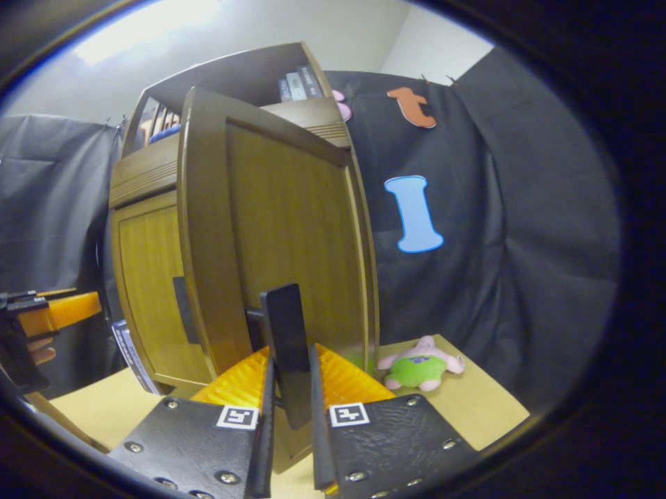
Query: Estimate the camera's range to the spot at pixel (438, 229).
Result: Somewhere near 73.9 cm.
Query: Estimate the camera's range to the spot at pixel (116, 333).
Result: Somewhere near 32.1 cm.
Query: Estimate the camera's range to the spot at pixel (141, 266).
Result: Somewhere near 32.5 cm.
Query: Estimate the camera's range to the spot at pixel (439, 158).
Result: Somewhere near 74.9 cm.
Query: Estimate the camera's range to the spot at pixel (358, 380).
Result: Somewhere near 9.7 cm.
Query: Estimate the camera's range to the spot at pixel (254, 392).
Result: Somewhere near 8.2 cm.
